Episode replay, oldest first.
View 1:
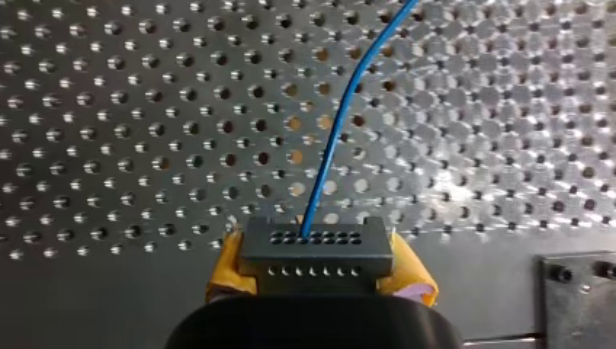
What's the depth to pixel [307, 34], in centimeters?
26.1 cm

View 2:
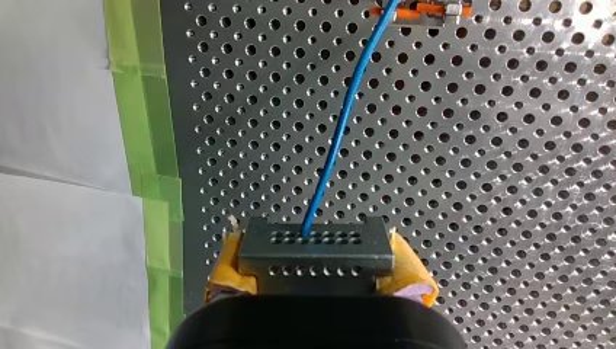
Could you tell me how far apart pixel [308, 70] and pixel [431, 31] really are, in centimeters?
9.7 cm

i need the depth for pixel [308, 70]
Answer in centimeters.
35.1 cm

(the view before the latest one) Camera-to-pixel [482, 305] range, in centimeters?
27.2 cm

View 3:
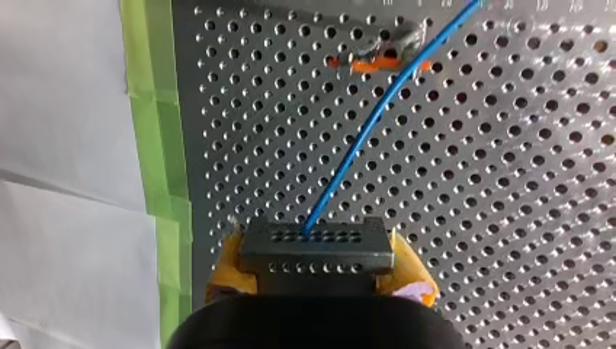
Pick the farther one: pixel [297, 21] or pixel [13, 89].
pixel [13, 89]

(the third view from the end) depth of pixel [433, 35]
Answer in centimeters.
26.3 cm

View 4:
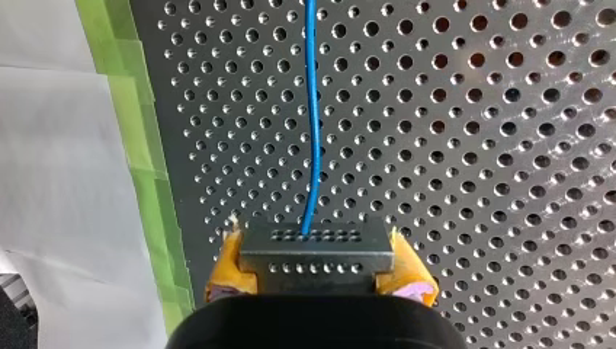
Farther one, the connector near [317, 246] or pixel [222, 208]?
pixel [222, 208]

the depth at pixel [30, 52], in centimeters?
36.9 cm

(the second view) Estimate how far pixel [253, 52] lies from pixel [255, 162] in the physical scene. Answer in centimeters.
9.5 cm

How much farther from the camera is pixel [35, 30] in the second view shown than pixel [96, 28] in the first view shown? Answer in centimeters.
12.2 cm

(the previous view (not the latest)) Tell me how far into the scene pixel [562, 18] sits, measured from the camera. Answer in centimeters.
28.4 cm

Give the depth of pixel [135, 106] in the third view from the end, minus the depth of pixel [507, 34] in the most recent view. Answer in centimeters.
15.0 cm

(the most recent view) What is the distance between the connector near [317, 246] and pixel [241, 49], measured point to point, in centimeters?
22.1 cm

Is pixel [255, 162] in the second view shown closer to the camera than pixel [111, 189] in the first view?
no

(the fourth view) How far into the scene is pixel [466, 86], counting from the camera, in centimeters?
25.9 cm

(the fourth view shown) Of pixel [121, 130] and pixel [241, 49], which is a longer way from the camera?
pixel [121, 130]

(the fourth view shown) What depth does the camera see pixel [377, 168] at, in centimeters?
30.3 cm

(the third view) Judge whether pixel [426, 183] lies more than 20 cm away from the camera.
yes

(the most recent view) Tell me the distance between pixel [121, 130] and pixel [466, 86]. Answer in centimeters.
27.5 cm

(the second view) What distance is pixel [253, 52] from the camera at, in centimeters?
35.8 cm

